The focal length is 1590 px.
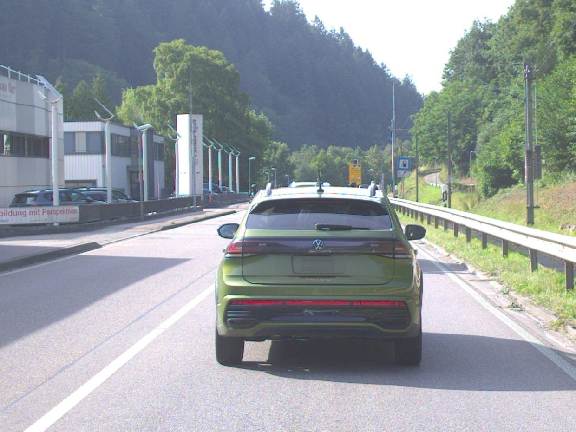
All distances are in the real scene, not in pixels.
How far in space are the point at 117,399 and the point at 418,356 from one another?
2413 mm

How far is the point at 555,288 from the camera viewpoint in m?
21.2

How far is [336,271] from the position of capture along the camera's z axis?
12259 millimetres

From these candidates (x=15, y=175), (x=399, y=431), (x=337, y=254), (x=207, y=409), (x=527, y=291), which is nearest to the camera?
(x=399, y=431)

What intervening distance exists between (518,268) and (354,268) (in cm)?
1446

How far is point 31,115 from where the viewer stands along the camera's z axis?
264 ft

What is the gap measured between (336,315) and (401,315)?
544 millimetres

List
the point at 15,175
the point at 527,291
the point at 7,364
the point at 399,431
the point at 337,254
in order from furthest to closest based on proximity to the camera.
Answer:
the point at 15,175 → the point at 527,291 → the point at 7,364 → the point at 337,254 → the point at 399,431

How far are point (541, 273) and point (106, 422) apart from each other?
15139 mm

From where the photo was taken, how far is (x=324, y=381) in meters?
12.5

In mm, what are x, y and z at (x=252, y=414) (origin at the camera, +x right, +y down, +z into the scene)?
(-235, 1311, 10602)

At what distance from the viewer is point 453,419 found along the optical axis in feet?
34.1

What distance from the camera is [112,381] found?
40.1 feet

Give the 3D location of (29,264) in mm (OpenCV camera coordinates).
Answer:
(-4622, 857, 28750)

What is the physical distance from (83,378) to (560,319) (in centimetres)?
716

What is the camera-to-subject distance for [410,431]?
9.87 metres

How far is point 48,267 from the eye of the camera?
28286 millimetres

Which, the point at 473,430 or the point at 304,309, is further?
the point at 304,309

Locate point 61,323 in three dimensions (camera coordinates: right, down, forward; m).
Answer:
(-2.44, 1.14, 17.23)

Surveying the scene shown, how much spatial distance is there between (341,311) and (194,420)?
224cm

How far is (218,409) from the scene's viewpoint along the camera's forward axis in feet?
35.7

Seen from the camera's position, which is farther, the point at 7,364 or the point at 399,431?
the point at 7,364

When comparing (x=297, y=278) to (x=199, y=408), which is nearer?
(x=199, y=408)
